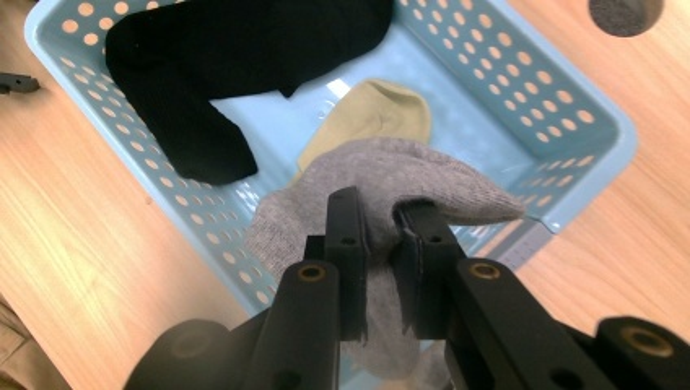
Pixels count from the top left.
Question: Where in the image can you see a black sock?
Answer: (236, 49)

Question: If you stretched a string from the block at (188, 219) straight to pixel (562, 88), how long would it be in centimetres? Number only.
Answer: Not visible.

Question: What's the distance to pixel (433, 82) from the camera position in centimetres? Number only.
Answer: 26.5

